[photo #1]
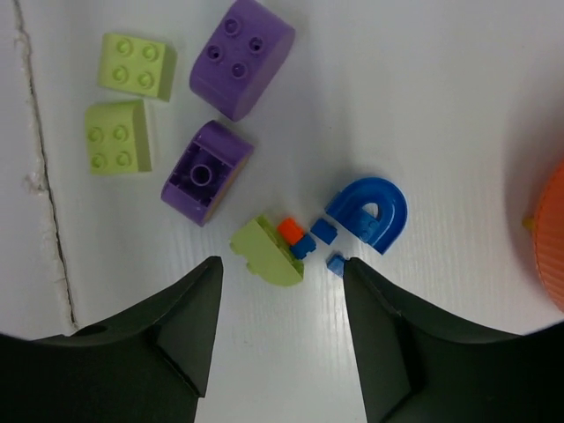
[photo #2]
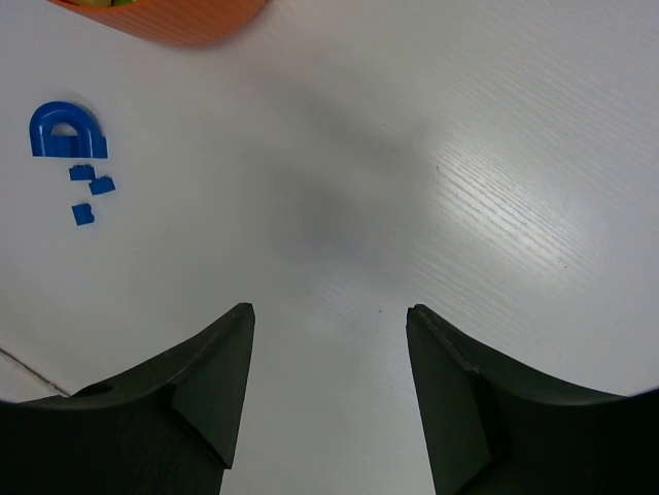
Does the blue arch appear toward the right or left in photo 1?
right

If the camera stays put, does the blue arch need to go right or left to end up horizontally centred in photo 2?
right

